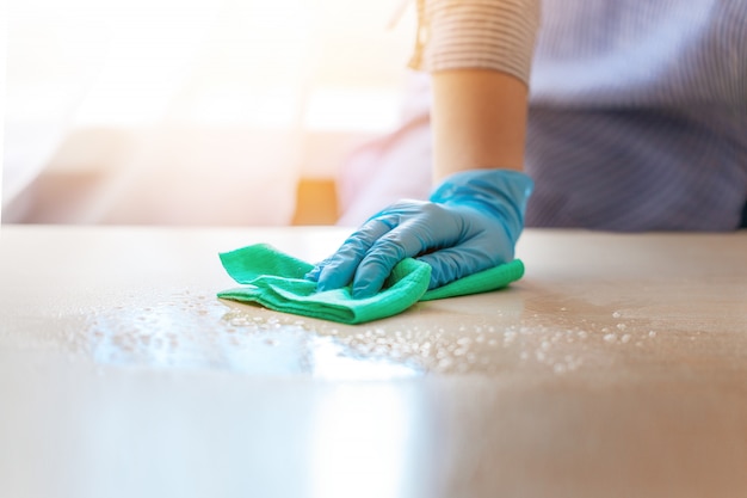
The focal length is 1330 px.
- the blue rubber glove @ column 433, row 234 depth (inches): 39.7
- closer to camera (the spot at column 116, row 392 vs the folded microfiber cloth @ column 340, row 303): spot at column 116, row 392
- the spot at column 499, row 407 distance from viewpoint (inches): 29.5
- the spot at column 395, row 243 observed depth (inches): 37.7
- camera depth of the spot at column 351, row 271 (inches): 36.9
